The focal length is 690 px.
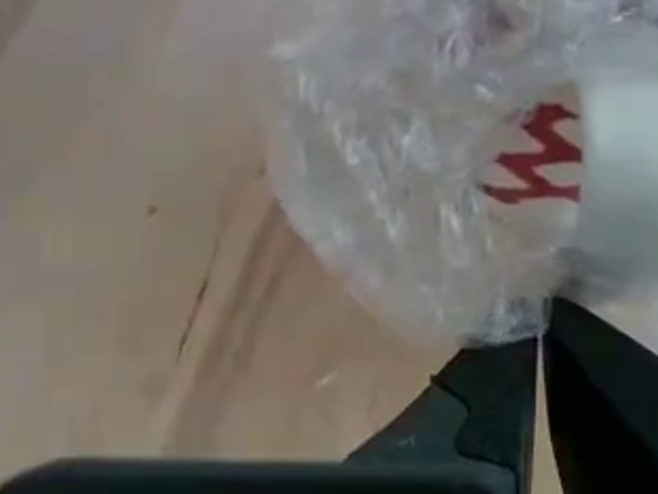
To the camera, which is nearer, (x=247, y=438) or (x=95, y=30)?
(x=247, y=438)

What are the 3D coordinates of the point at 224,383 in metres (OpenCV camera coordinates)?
(-0.023, 0.032, 0.169)

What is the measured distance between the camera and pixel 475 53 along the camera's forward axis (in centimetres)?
10.4

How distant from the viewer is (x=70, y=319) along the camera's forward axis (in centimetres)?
17.8

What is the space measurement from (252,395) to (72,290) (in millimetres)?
52

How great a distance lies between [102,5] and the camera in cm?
21.8

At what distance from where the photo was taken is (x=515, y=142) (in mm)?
102

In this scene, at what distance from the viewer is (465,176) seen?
0.108 m

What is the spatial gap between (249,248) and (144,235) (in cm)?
2.7

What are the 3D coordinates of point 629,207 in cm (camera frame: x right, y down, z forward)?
(4.3, -0.5, 9.2)

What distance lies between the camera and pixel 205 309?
6.97 inches

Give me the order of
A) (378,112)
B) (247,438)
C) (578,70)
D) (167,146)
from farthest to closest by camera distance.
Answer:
(167,146)
(247,438)
(378,112)
(578,70)

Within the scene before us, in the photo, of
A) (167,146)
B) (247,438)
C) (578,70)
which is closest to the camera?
(578,70)

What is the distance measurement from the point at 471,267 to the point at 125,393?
0.097m

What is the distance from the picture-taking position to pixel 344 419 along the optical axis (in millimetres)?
163

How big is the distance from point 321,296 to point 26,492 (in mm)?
135

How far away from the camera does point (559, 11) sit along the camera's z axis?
0.315 feet

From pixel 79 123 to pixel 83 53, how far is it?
2.4 centimetres

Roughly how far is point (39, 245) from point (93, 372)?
0.123ft

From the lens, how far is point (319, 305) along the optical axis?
0.175 meters

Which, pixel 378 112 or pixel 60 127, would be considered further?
pixel 60 127

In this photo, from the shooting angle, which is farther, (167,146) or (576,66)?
(167,146)

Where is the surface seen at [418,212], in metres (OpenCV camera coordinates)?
(0.015, -0.006, 0.114)
